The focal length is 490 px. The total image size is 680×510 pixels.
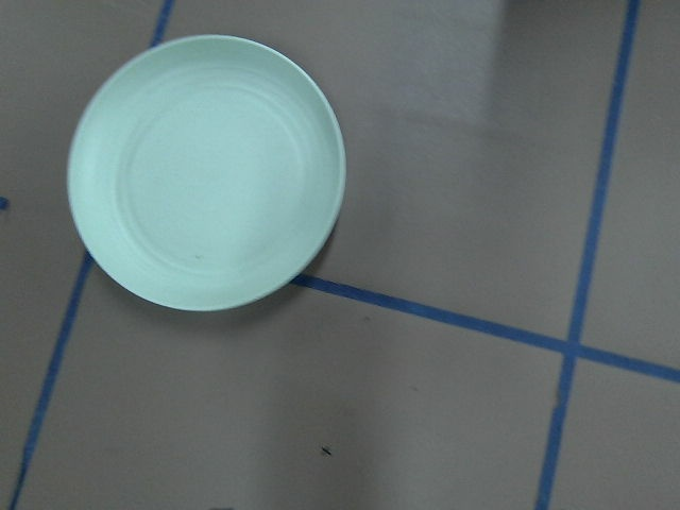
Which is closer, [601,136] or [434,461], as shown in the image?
[434,461]

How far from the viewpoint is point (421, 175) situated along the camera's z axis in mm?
414

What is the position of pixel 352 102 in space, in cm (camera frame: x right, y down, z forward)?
(0.9, -13.2, 42.8)

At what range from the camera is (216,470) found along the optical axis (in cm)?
39.3

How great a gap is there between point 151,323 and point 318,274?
0.482 ft

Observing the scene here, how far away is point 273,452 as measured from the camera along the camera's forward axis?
0.392 m

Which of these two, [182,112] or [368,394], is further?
[182,112]

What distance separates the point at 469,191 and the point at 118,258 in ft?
0.965

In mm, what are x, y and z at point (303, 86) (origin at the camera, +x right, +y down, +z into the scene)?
(-31, -138, 406)

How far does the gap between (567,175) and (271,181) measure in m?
0.246

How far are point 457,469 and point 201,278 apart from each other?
9.94 inches

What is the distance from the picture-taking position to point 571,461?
1.227ft

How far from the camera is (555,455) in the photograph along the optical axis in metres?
0.375

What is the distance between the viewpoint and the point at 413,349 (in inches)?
15.54

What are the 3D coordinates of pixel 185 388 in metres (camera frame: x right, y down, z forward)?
(-0.128, 0.111, 0.404)

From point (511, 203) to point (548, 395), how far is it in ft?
0.509

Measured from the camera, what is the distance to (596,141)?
0.407 meters

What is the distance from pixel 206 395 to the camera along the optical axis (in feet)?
1.319

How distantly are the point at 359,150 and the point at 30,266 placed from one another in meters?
0.305

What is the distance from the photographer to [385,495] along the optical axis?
0.381 m

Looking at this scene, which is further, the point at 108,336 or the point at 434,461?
the point at 108,336
